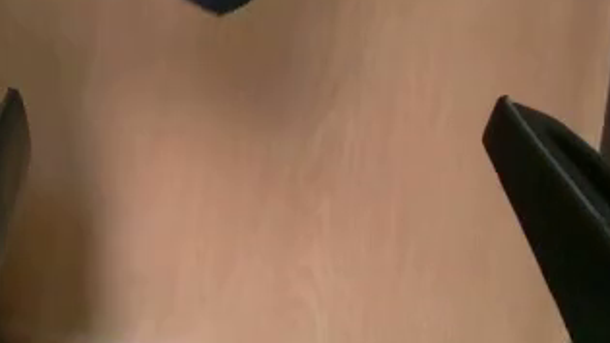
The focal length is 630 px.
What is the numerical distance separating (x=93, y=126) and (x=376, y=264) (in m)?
0.35

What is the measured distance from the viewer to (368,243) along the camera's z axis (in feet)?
2.30

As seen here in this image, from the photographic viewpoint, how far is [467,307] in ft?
2.32

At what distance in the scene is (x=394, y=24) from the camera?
28.24 inches

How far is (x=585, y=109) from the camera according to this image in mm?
734

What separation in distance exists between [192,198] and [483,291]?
0.33 metres

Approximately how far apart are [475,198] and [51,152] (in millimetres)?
471

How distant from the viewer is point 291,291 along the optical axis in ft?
2.26

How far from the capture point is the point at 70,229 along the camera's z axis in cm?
66.9

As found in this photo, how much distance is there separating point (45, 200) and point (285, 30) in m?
0.33

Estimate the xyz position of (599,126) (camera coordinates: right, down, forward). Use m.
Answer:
(0.320, -0.050, 0.736)

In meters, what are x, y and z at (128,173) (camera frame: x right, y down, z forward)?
(-0.194, 0.003, 0.679)

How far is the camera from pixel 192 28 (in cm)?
69.5

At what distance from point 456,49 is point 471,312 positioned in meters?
0.29

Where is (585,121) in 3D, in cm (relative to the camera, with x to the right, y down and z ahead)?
(30.5, -5.6, 73.4)

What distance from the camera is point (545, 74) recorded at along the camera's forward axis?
731 millimetres

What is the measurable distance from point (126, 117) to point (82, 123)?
51mm

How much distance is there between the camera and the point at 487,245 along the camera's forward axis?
716mm
